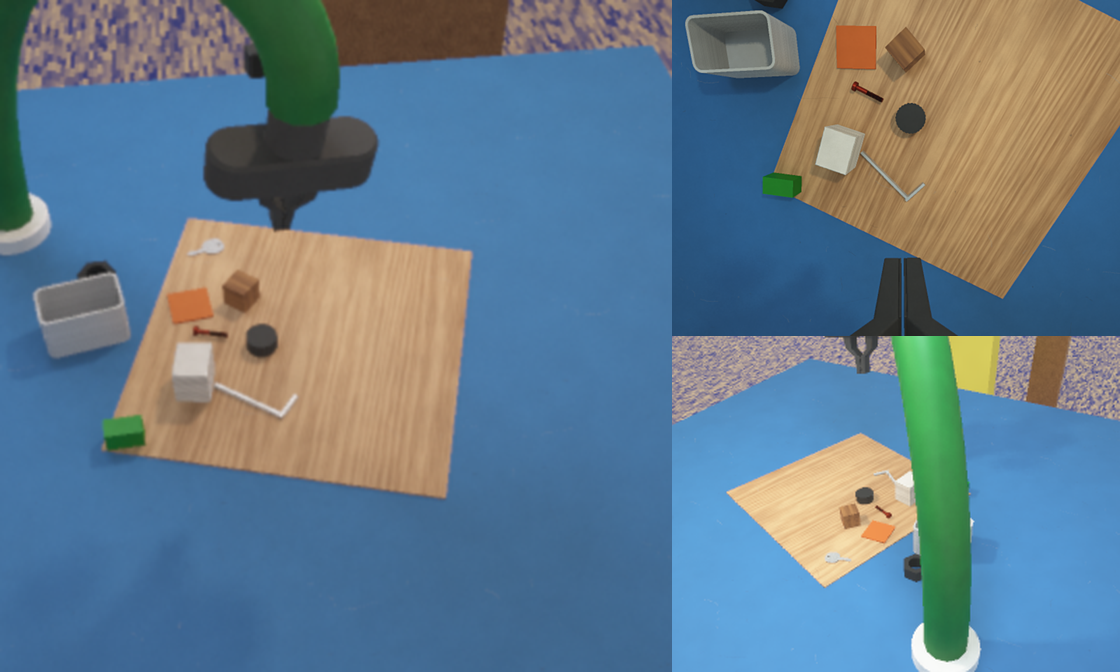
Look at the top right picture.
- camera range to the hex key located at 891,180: 34.9 cm
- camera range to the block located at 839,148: 30.7 cm
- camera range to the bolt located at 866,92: 32.6 cm
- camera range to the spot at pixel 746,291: 42.2 cm
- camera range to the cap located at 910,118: 31.7 cm
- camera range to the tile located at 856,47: 32.2 cm
